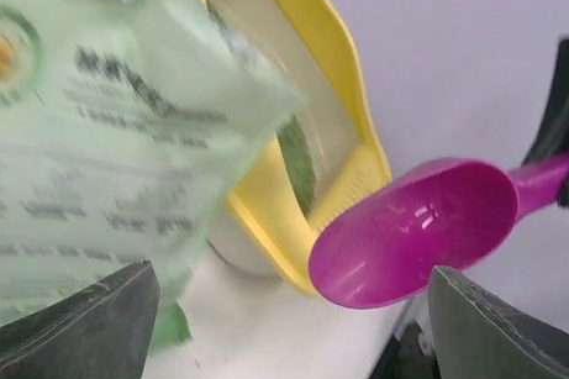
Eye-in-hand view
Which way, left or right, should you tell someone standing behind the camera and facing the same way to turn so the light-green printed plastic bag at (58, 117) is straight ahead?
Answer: left
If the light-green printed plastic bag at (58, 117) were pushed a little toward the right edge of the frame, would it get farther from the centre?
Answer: no
